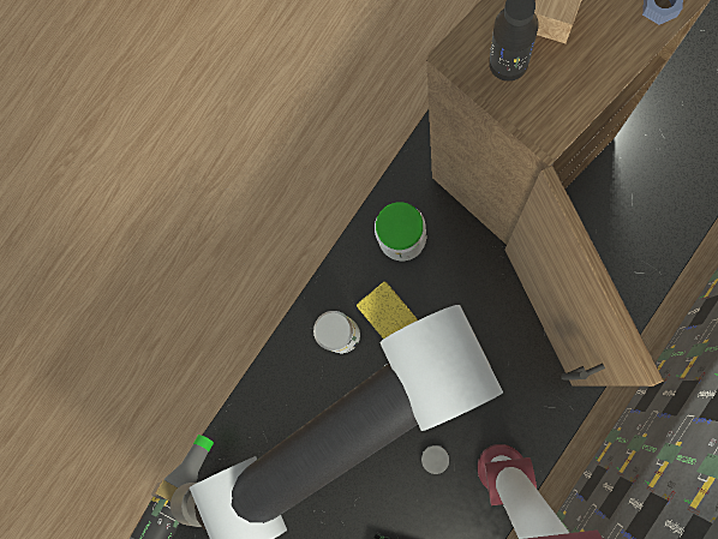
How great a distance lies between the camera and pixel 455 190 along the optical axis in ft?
4.481

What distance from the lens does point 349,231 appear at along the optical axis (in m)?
1.437

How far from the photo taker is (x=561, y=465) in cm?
198.3

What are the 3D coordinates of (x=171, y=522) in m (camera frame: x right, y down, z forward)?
(-0.301, 0.405, 1.245)

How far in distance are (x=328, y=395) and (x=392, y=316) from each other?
0.185 meters

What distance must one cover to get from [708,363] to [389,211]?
0.754 metres

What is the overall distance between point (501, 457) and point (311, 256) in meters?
0.992

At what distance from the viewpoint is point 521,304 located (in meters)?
1.384

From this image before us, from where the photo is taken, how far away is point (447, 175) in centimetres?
132.6

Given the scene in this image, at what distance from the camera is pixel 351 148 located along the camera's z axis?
216.5 centimetres

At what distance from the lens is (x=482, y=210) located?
133.4cm

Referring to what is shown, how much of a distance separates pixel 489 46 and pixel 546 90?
3.38 inches

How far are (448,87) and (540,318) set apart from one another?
1.838 feet

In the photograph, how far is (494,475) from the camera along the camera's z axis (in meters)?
1.133

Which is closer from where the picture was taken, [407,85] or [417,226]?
[417,226]

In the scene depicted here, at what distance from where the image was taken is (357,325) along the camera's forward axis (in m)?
1.390

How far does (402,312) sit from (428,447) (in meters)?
0.239

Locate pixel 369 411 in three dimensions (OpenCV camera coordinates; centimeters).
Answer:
(1.1, 15.4, 84.6)

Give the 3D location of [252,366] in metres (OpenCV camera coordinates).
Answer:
(-0.194, 0.177, 1.419)
